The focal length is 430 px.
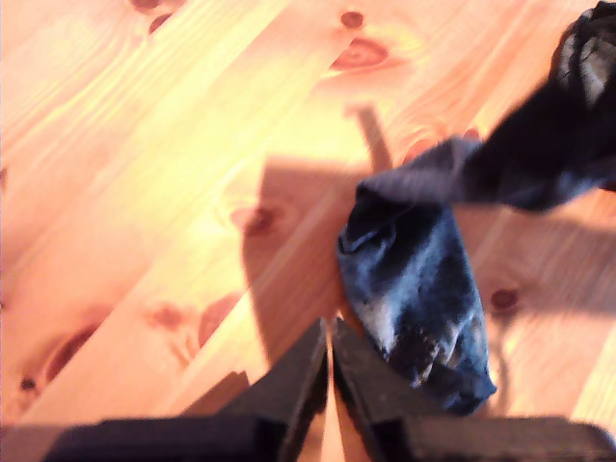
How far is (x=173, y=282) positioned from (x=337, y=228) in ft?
0.310

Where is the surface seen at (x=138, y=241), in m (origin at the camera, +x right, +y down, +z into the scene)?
(-0.089, 0.006, 0.233)

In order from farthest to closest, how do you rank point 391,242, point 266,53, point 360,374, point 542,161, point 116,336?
point 266,53 > point 391,242 > point 116,336 > point 542,161 > point 360,374

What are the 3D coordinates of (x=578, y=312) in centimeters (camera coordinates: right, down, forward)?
(16.2, 4.9, 25.8)

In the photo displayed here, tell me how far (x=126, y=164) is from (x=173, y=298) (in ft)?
0.258

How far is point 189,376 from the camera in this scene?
21.9cm

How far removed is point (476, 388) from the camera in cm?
22.5

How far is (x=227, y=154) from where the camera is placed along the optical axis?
0.828ft

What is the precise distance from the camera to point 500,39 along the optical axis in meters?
0.302

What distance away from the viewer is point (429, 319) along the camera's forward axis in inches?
9.13

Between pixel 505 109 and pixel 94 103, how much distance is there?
0.252 m

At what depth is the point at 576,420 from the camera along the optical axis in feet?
0.791

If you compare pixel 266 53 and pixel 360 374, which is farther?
pixel 266 53

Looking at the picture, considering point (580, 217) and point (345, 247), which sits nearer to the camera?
point (345, 247)

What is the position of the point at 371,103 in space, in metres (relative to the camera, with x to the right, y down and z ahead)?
(0.040, -0.080, 0.275)

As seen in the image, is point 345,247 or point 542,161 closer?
point 542,161

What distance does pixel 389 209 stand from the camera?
0.741ft

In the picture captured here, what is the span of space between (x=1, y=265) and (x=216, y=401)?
0.415 ft

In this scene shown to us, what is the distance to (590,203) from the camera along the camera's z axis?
0.915ft

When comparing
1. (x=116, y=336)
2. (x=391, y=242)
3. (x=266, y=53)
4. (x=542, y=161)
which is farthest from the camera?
(x=266, y=53)

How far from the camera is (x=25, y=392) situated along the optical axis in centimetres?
20.8

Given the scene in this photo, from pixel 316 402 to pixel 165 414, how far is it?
0.139m

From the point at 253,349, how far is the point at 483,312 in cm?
13.3
